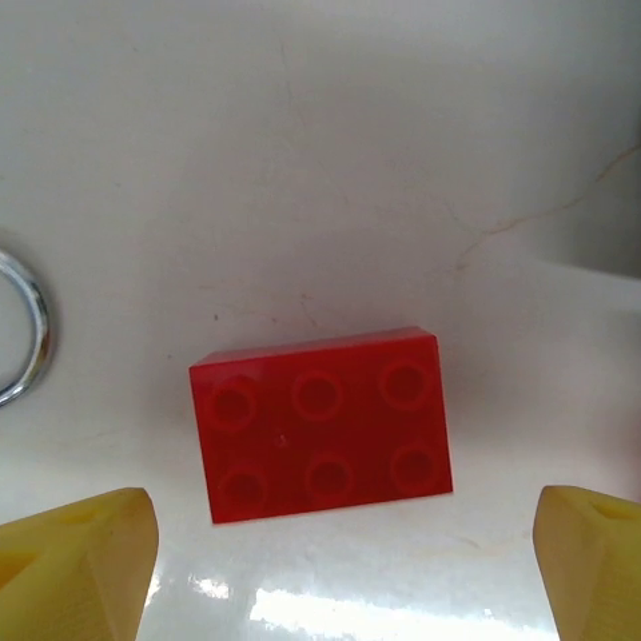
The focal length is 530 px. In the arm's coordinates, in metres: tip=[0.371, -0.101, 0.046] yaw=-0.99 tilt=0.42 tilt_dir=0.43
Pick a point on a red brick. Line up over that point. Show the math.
Red brick: pixel (322, 423)
Going straight down, the gripper lands at: (342, 501)
Gap right in the picture ≈ -0.004 m
Gap up in the picture ≈ 0.016 m
Picture right, in the arm's axes = (cos(yaw), sin(yaw)) = (cos(-0.99), sin(-0.99)) = (0.549, -0.836)
Picture up, in the arm's axes = (-sin(yaw), cos(yaw)) = (0.836, 0.549)
Move = gap right × picture right + gap up × picture up = -0.004 × (0.549, -0.836) + 0.016 × (0.836, 0.549) = (0.011, 0.012) m
New position = tip + move = (0.371, -0.101) + (0.011, 0.012) = (0.382, -0.089) m
Length of the move = √(0.011² + 0.012²) = 0.016 m
Lined up before moving (within 0.02 m)? 0.016 < 0.02, so yes
